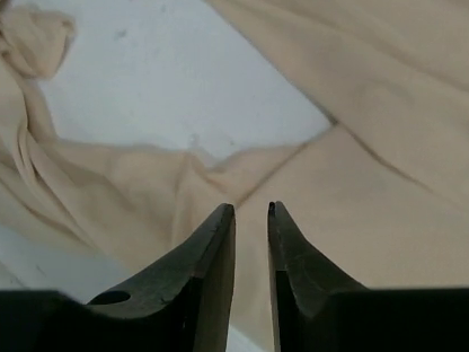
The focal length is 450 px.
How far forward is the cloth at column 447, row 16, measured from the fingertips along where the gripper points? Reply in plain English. The axial distance from the jaws to the cloth at column 447, row 16 is 158 mm.
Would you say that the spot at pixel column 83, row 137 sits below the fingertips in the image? No.
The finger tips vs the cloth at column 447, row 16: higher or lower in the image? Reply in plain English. The finger tips are lower in the image.
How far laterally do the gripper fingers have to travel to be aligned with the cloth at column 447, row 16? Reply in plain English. Compared with the fingertips, the cloth at column 447, row 16 sits off to the side by 117 mm right.
